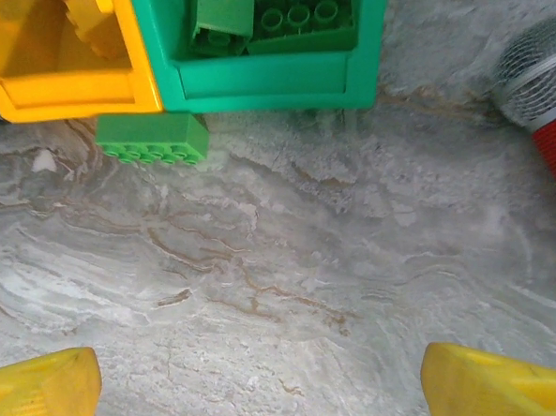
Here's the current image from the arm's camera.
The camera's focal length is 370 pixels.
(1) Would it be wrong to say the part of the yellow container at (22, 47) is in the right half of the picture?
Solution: Yes
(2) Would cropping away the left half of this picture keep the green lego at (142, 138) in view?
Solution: No
